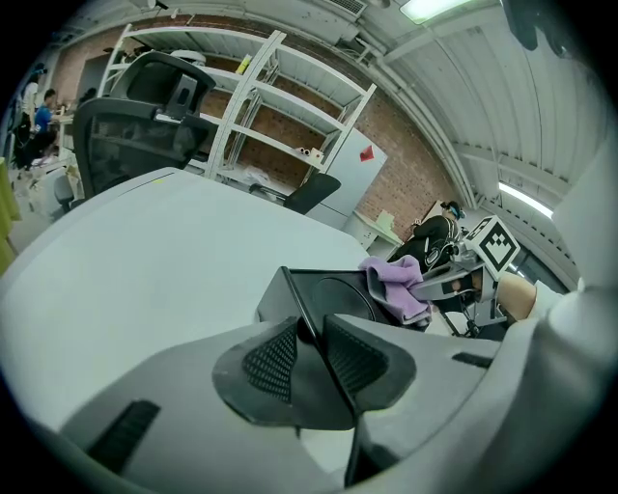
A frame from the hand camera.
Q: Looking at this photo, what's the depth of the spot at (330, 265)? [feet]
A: Around 1.2 ft.
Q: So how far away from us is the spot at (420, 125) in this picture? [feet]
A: Around 5.2 ft.
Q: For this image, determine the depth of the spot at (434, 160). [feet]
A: Around 6.9 ft.
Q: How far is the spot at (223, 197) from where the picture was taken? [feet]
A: Around 1.2 ft.
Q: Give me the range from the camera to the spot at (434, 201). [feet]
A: Around 8.6 ft.
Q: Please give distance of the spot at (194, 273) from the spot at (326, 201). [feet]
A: Around 5.2 ft.
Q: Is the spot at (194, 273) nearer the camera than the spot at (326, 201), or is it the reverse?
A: The spot at (194, 273).
